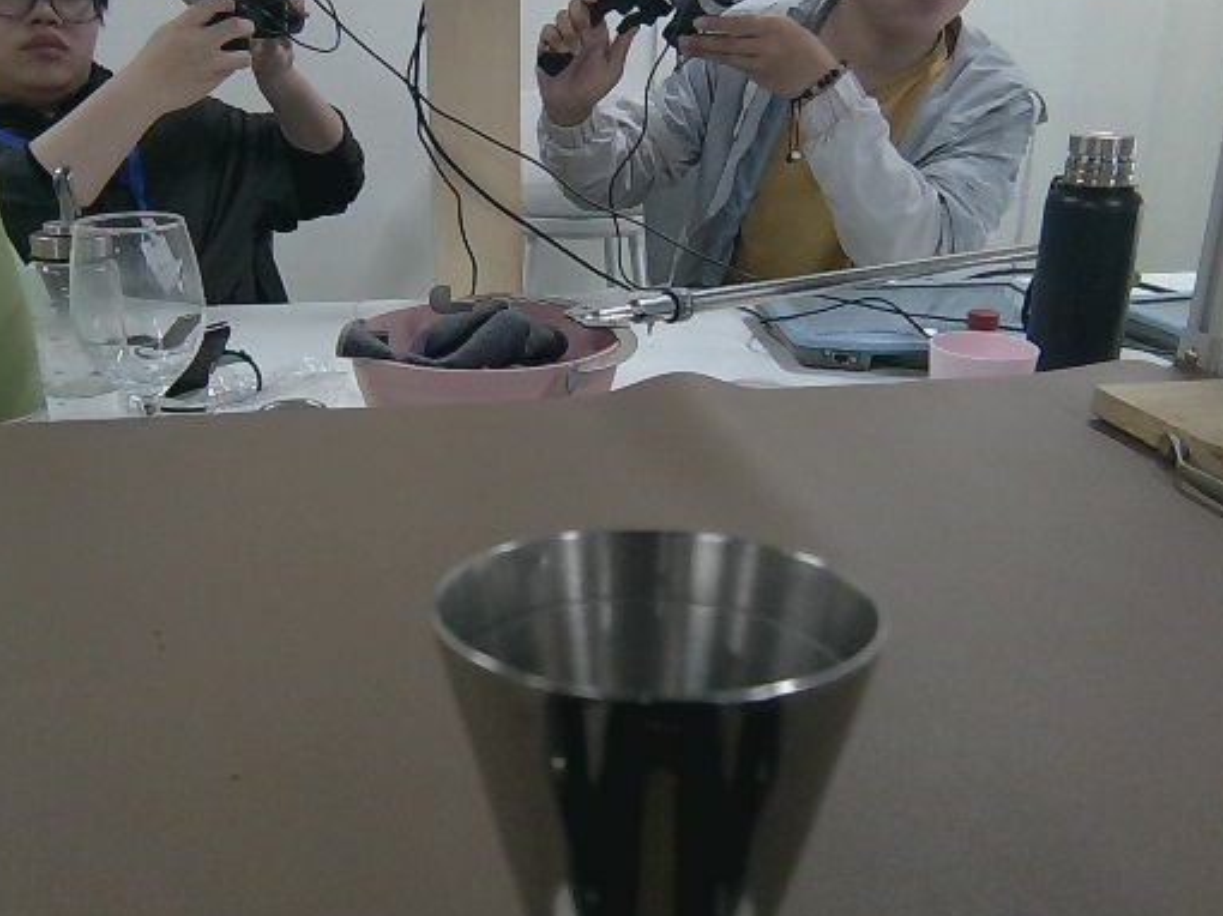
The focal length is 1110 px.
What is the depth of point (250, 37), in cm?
120.3
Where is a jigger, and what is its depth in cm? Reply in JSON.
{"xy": [675, 653], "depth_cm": 14.3}
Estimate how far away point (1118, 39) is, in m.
2.643
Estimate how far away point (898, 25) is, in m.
1.391
